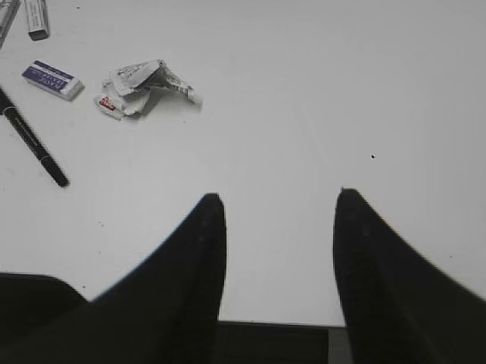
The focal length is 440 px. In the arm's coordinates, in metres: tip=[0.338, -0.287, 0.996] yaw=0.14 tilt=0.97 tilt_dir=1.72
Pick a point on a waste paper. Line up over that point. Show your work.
Waste paper: pixel (143, 88)
Going straight down, the gripper lands at: (281, 330)
Offset right in the picture ≈ -0.113 m
Offset up in the picture ≈ 0.186 m
Picture right, in the arm's axes = (cos(yaw), sin(yaw)) = (cos(0.14), sin(0.14)) = (0.990, 0.140)
Picture up, in the arm's axes = (-sin(yaw), cos(yaw)) = (-0.140, 0.990)
Move = offset right × picture right + offset up × picture up = -0.113 × (0.990, 0.140) + 0.186 × (-0.140, 0.990) = (-0.138, 0.168) m
New position = tip + move = (0.338, -0.287) + (-0.138, 0.168) = (0.200, -0.119) m
Distance to move = √((-0.138)² + 0.168²) = 0.217 m
Lined up already (within 0.02 m)? 0.217 ≥ 0.02, so no
